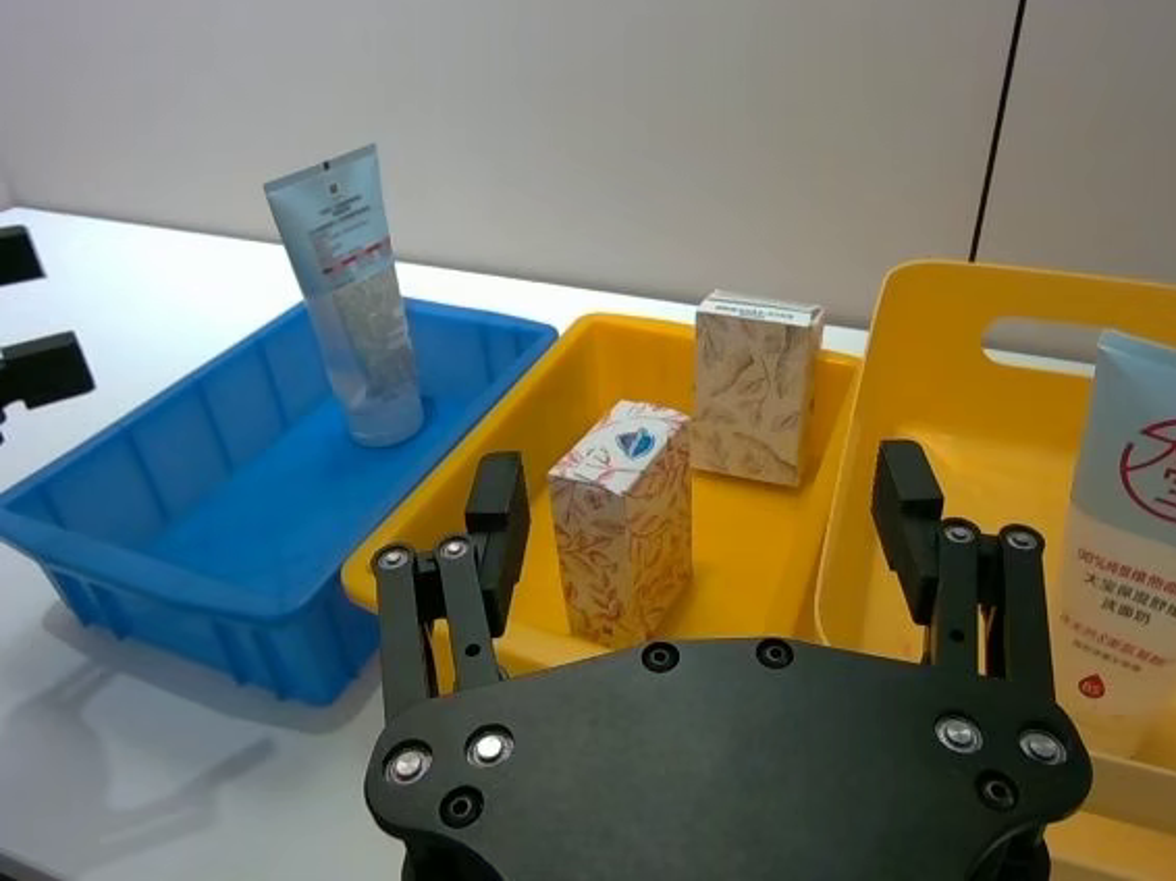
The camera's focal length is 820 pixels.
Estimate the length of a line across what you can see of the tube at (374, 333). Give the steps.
Actual size ≈ 17.0 cm
Edges: (318, 164), (409, 436)
Size in pixels = √((409 − 318)² + (436 − 164)²) = 287 px
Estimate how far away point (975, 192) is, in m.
0.562
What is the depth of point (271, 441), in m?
0.508
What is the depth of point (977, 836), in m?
0.095
